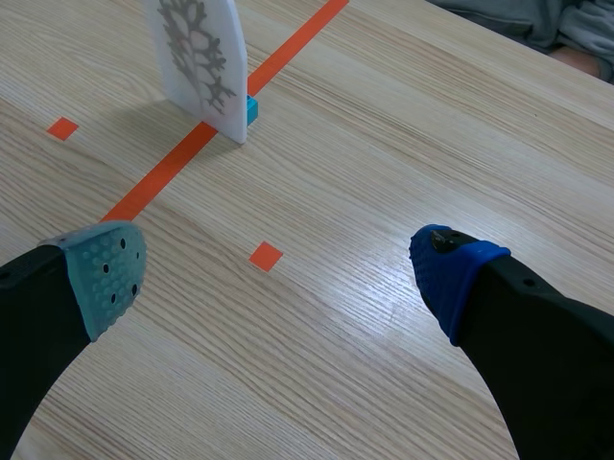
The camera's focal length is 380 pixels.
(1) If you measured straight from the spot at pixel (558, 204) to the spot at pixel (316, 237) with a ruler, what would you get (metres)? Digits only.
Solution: 0.235
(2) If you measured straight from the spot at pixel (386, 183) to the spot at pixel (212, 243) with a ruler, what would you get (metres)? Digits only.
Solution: 0.161
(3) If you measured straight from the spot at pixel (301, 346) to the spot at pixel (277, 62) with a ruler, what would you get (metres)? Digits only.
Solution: 0.289
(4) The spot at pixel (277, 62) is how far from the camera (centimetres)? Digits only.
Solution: 39.4
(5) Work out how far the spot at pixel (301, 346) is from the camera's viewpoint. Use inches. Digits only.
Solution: 10.7
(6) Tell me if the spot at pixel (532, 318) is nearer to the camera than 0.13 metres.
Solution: Yes.
